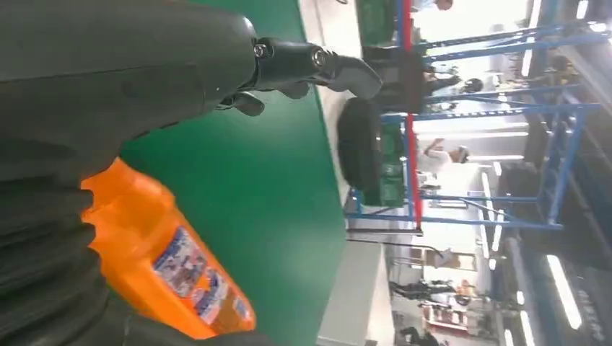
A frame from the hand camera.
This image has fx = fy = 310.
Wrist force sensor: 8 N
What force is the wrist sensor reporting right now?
8 N
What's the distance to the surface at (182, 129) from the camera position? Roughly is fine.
36 centimeters
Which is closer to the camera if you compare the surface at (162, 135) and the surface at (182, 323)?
the surface at (182, 323)
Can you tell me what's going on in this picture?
A dark robotic hand reaches over a green surface beside an orange bottle, in a bright workshop-like space with blue metal frames and people in the background.
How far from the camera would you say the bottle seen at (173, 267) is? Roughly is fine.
28 centimeters
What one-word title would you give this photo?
Robotics
